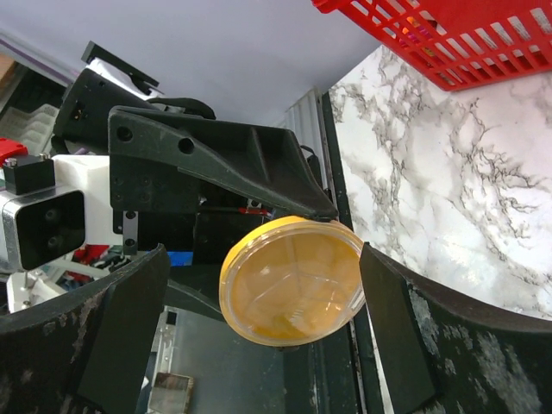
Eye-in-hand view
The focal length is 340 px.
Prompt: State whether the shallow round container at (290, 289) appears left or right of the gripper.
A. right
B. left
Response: A. right

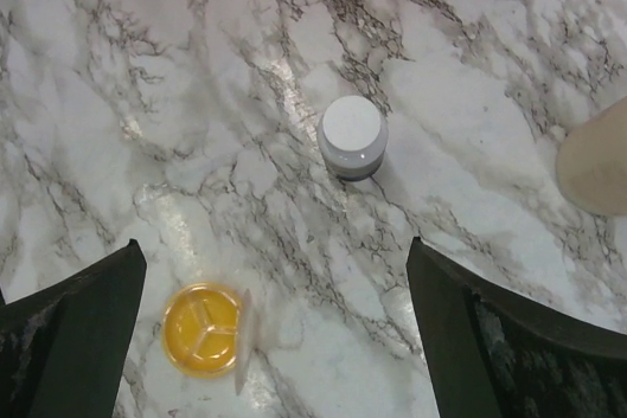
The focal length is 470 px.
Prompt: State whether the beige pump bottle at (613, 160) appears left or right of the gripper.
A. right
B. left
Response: A. right

